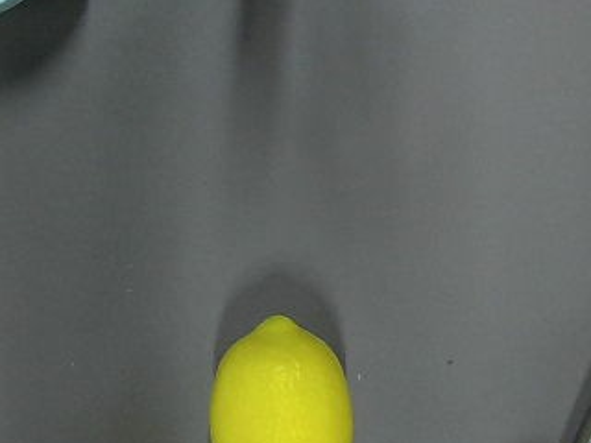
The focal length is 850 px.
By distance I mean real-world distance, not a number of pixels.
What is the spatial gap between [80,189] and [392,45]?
174 millimetres

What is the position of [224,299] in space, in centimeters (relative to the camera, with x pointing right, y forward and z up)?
(-3.5, 42.7, -3.9)

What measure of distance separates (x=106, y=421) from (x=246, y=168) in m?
0.140

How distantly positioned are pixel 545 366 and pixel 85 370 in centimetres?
22.7

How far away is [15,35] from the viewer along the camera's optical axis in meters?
0.425

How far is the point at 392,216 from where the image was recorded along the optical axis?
17.02 inches

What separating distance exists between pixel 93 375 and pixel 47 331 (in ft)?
0.102

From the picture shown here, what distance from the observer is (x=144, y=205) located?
0.426 meters

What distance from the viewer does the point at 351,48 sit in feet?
1.422

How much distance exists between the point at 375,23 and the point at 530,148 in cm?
10.3

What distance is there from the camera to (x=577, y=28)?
17.31 inches

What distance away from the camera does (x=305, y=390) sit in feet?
1.221

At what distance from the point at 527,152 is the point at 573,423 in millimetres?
137

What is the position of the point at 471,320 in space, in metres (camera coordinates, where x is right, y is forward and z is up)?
(0.088, 0.433, -0.049)

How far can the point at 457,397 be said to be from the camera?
1.416ft

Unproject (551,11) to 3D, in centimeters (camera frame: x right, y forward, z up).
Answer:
(13.4, 43.9, 11.0)

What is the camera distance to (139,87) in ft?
1.402

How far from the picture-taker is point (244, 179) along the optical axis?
1.407ft
